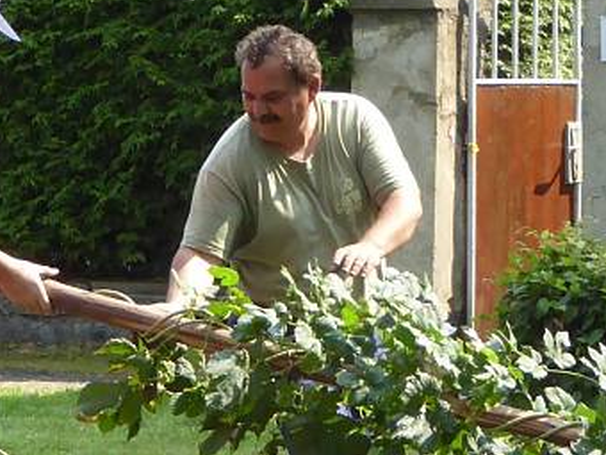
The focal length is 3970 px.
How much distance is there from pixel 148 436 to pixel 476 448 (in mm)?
9074

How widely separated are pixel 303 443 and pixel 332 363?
0.21 m

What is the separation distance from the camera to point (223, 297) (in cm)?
1062

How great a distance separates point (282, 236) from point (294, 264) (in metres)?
0.09

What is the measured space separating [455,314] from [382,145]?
11.1 meters

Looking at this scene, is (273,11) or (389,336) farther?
(273,11)

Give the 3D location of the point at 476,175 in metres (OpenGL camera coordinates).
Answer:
(0.92, 0.27, -21.09)

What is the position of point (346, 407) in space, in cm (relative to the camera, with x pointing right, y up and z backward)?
(10, -41, -898)

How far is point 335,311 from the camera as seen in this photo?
912cm

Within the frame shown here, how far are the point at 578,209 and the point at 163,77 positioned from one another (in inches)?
102

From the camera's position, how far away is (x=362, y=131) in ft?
34.2

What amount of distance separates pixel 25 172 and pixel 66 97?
53 centimetres

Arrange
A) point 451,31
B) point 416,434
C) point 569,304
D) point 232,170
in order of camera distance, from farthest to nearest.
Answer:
point 451,31 > point 569,304 > point 232,170 > point 416,434

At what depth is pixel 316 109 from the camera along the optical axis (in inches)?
412

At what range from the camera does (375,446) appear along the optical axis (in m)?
8.97

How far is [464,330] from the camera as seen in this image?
29.8ft

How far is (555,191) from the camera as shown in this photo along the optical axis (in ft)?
70.5

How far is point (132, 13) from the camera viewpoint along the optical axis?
2282cm

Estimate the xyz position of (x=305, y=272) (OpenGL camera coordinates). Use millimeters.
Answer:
(7, -113, -10099)

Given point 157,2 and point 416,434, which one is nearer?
point 416,434

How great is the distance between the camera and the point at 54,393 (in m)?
20.3

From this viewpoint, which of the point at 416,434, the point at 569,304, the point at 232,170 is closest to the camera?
the point at 416,434

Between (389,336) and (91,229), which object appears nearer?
(389,336)
